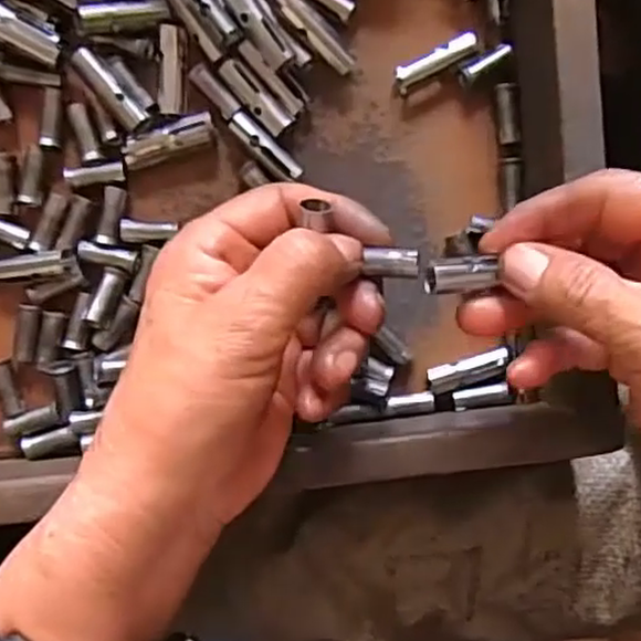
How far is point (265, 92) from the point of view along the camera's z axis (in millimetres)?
325

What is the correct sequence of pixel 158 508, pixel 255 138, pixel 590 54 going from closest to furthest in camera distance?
pixel 158 508 → pixel 590 54 → pixel 255 138

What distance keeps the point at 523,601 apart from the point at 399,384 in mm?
119

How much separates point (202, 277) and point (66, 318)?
11.6 cm

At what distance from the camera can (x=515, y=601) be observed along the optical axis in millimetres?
339

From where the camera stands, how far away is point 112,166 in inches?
12.89

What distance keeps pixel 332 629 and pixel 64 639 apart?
0.15 m

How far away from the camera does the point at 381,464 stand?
0.938 ft

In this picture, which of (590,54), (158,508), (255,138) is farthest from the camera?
(255,138)

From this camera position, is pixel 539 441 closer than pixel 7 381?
Yes

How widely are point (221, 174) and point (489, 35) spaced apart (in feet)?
0.44

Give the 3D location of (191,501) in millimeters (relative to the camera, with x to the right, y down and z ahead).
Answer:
(-39, 56, 232)

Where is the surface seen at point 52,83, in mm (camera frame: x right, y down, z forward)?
(-112, -99, 329)

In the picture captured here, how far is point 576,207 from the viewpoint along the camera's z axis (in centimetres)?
23.6

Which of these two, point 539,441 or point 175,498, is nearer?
point 175,498

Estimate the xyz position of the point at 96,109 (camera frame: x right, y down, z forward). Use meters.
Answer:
(-0.093, -0.088, 0.327)

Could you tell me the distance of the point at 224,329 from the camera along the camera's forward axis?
220 millimetres

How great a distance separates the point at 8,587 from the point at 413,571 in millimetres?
175

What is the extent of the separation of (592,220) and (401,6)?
0.15 metres

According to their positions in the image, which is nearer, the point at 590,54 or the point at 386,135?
the point at 590,54

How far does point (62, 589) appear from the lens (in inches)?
8.82

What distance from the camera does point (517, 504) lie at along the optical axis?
1.104ft

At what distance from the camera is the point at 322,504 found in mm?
340
